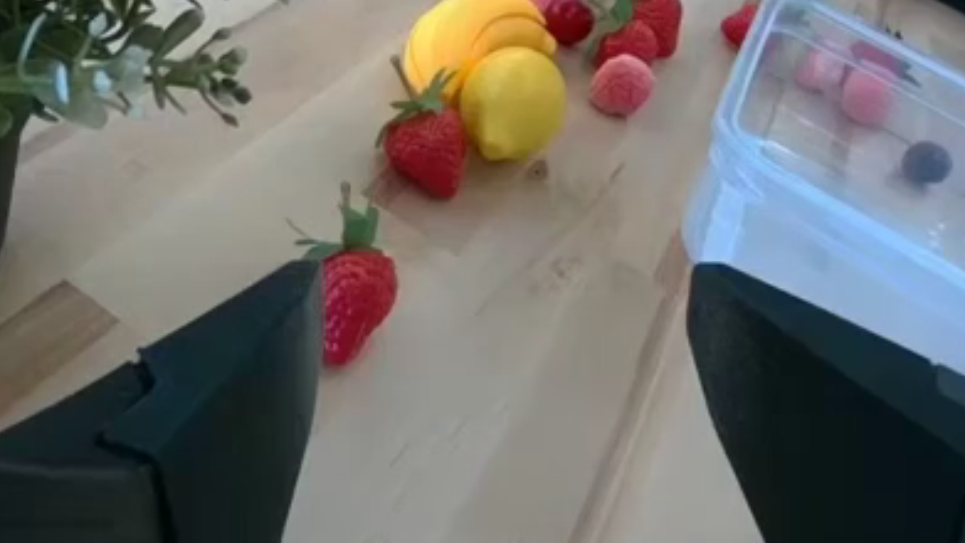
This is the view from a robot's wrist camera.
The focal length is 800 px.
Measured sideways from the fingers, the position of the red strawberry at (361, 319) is 3.2 cm left.
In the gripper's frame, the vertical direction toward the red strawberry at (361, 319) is down.
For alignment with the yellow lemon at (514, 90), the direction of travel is right.
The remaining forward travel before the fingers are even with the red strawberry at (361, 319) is 10.2 cm.
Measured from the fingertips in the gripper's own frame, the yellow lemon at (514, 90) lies 1.9 cm right, 2.7 cm down and 20.5 cm forward.
